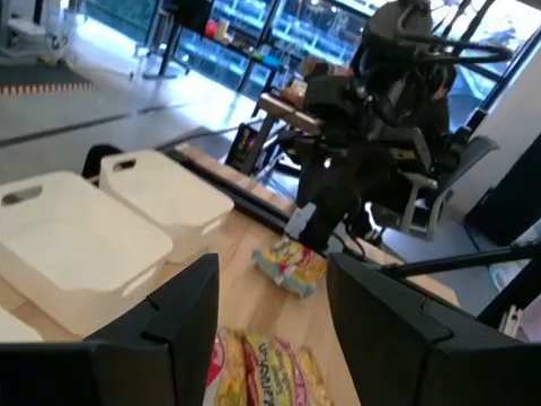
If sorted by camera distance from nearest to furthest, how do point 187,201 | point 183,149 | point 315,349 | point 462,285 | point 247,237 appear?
point 315,349, point 187,201, point 247,237, point 183,149, point 462,285

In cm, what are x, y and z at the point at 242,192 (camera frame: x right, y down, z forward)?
(-6.5, -2.4, 83.3)

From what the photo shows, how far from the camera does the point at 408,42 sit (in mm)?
383

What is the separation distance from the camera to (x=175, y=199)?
627 millimetres

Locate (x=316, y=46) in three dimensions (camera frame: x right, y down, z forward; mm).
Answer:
(487, -1699, 4033)

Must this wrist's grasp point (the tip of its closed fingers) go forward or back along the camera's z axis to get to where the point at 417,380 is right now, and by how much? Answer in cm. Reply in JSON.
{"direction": "back", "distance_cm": 4.6}

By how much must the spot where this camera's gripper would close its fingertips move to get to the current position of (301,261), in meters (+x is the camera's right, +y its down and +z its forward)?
(0.053, 0.083, 0.547)

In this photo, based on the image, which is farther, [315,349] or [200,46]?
[200,46]

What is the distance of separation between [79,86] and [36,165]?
1.581 meters

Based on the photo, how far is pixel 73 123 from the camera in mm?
2572

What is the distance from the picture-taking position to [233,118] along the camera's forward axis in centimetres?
415.3

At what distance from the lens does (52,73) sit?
315.6cm

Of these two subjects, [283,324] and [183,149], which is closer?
[283,324]

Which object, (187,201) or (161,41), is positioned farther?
(161,41)

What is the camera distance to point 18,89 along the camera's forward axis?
103.18 inches

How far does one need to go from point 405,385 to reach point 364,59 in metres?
0.406

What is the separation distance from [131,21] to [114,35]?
0.727 m

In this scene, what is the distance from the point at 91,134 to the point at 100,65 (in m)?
1.776

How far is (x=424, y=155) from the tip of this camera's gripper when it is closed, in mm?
344

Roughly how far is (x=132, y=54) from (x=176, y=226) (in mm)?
4880

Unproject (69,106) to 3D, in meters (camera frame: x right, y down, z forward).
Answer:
(-1.608, -0.771, 2.778)

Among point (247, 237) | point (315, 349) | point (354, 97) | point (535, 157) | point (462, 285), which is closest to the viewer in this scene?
point (354, 97)

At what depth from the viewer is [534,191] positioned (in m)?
3.960

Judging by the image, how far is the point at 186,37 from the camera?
4.415 metres

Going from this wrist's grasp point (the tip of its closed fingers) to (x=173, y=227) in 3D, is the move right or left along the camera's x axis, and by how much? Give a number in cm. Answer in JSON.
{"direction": "left", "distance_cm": 13.9}

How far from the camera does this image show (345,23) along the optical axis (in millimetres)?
3896

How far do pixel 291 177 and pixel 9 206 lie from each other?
113.63 inches
